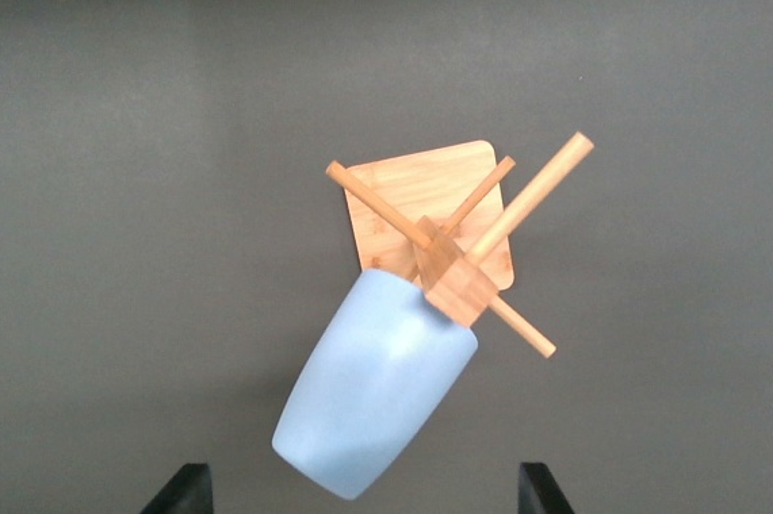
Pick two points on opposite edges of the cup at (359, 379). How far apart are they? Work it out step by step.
Actual size ≈ 7.1 cm
Edges: (314, 349), (424, 422)
Apparent size = sqrt((424 - 314)^2 + (422 - 349)^2) = 132 px
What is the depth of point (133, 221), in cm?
57.3
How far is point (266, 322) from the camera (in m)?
0.594
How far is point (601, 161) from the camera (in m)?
0.556
